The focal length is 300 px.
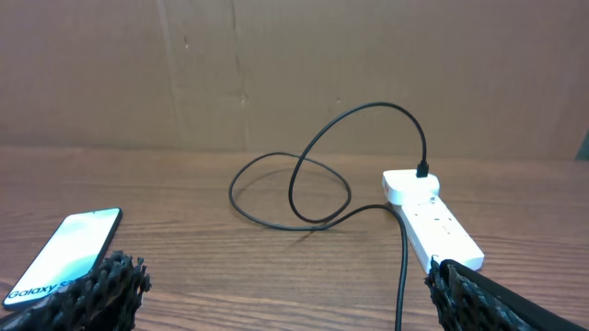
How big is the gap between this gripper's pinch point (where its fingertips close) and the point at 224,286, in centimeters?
25.5

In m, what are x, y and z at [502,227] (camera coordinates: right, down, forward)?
(0.283, 0.085, 0.399)

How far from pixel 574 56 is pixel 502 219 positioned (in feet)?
1.097

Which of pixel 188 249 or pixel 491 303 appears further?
pixel 188 249

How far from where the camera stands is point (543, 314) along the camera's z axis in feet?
0.201

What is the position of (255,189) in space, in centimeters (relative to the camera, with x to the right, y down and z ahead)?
(-6.1, 4.3, 50.2)

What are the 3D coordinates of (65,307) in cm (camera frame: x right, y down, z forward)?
(-4.8, 3.1, 6.3)

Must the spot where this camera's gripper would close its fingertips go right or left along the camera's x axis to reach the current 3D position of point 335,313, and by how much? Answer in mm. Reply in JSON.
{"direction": "right", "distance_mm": 42}

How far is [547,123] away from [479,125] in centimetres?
12.0

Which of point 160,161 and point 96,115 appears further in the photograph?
point 96,115

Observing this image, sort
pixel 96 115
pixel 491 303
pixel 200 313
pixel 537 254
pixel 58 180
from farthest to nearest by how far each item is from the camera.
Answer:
pixel 96 115, pixel 58 180, pixel 537 254, pixel 200 313, pixel 491 303

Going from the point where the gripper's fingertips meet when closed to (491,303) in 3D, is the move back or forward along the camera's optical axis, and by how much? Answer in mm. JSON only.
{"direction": "back", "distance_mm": 24}

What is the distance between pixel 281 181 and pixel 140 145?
373 mm

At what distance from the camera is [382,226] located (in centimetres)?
40.4

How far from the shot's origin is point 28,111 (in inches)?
26.90

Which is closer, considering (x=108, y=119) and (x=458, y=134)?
(x=458, y=134)

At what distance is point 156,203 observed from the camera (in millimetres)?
470

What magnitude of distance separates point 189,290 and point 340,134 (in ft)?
1.362

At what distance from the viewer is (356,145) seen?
62.4cm

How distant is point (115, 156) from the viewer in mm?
643

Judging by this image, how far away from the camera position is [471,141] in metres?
0.593

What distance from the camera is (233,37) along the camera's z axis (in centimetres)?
55.4

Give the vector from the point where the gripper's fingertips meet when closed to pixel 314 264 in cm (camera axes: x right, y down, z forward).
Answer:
(2.6, 8.1, 25.1)

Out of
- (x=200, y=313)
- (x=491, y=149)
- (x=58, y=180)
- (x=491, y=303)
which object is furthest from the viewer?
(x=491, y=149)

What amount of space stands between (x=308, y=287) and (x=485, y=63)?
1.633 feet

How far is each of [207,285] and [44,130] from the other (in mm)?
655

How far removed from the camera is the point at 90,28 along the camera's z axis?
0.583 metres
